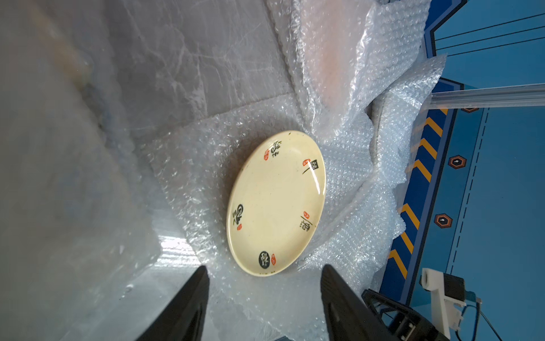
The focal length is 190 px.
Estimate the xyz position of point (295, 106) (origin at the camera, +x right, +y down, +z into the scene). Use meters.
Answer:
(0.034, -0.067, 0.222)

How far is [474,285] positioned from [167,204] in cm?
84.2

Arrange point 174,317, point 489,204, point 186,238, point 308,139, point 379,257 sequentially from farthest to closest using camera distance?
point 489,204 → point 379,257 → point 308,139 → point 186,238 → point 174,317

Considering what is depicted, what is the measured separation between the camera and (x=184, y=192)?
15.3cm

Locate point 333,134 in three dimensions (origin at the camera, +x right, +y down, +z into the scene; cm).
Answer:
(7.5, -3.5, 21.3)

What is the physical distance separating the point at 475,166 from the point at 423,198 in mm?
171

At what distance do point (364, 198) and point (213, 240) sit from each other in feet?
0.97

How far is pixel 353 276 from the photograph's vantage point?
367 mm

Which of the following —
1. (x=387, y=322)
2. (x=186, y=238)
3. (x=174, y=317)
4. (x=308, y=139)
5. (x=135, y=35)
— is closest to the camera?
(x=174, y=317)

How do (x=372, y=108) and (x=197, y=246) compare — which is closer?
(x=197, y=246)

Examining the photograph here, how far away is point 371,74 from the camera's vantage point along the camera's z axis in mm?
250

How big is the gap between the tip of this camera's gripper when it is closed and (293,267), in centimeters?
20.9

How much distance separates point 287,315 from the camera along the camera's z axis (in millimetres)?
287

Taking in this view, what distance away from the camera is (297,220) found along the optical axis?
26.0 cm

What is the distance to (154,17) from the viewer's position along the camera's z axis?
123 millimetres

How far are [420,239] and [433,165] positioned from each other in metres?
0.25

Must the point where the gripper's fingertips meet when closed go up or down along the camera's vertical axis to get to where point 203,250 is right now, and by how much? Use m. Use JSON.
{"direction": "down", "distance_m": 0.020}

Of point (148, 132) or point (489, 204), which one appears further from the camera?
point (489, 204)

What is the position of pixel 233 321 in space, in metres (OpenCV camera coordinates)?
(-0.037, 0.162, 0.215)

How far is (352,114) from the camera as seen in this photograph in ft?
0.67

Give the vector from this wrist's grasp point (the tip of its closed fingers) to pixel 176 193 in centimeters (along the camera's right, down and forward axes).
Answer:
(-7.1, -3.2, 5.5)

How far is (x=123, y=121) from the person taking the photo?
121mm

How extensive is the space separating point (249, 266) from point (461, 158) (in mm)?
828

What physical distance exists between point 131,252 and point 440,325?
0.42 meters

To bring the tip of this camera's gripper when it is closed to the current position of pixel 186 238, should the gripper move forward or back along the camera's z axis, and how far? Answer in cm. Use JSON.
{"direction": "forward", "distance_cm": 6.6}

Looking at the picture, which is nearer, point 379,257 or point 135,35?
point 135,35

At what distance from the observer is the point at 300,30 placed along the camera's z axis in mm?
171
